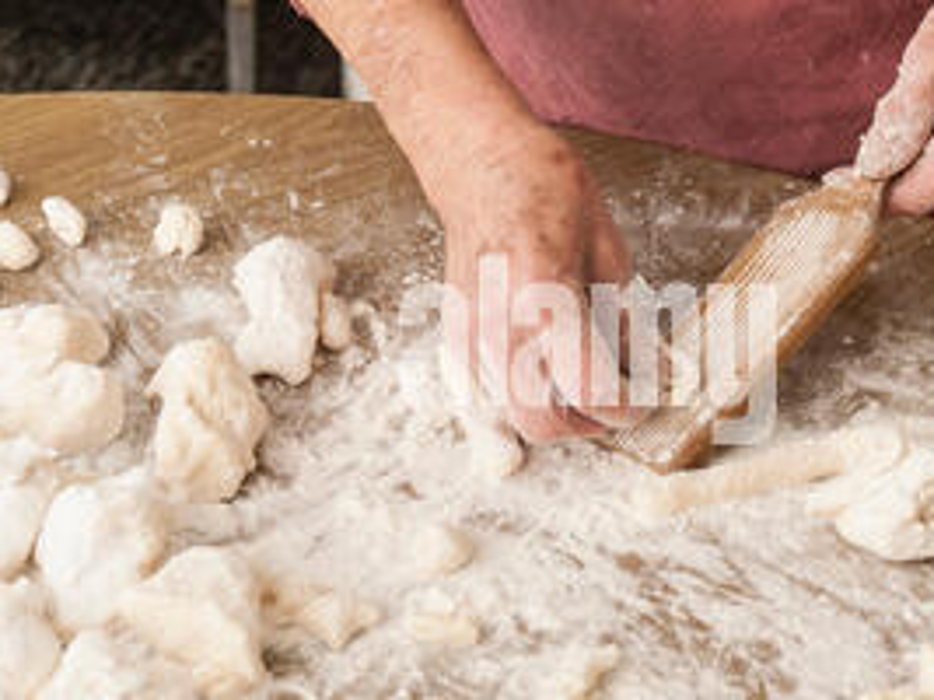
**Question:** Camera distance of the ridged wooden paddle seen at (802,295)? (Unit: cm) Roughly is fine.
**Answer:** About 118 cm.

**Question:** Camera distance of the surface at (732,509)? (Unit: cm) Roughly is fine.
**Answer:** About 114 cm.

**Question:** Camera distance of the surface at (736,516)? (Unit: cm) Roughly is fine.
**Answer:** About 114 cm.

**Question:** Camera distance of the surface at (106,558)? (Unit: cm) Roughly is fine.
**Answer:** About 107 cm.

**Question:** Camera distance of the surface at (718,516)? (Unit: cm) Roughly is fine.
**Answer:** About 114 cm.

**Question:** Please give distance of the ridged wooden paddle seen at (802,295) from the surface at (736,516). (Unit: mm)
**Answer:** About 108 mm.

